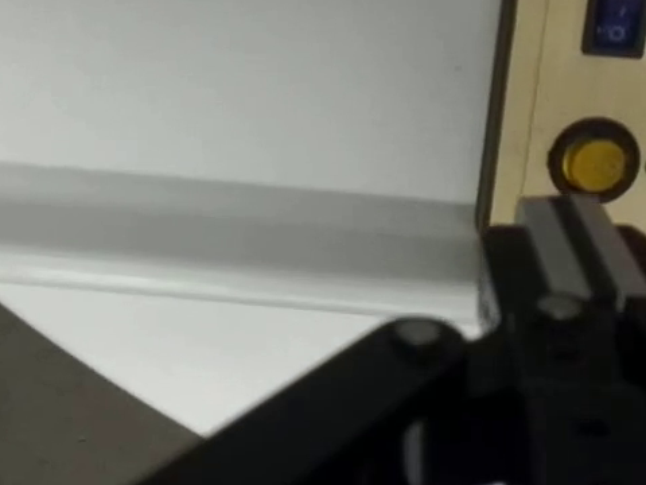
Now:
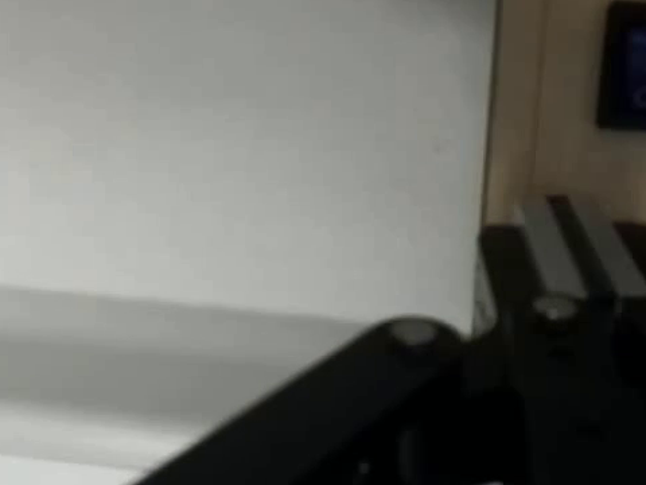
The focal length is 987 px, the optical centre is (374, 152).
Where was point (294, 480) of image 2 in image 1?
on the gripper
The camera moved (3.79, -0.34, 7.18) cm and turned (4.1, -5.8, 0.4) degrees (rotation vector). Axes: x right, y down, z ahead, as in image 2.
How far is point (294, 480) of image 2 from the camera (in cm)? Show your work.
In image 1: it moves with the camera, so can't triangulate
Depth ≈ 9.4 cm
